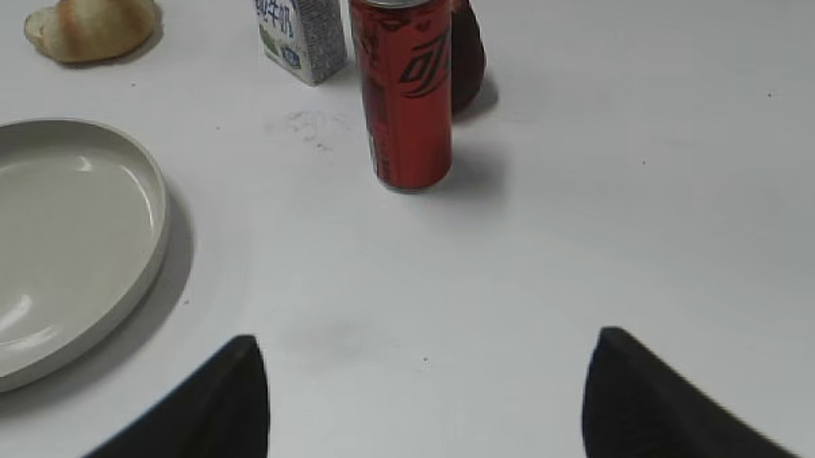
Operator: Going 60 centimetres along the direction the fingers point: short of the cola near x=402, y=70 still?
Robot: No
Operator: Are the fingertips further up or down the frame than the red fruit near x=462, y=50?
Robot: In the frame, the fingertips appear further down.
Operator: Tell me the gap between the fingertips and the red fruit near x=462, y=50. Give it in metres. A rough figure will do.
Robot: Close to 0.37 metres.
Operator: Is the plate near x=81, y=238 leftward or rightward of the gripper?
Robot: It's left for the plate near x=81, y=238.
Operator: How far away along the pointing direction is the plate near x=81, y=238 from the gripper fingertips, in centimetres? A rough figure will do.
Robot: Around 29 centimetres forward.
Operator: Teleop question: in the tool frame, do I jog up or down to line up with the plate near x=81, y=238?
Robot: You'd move down.
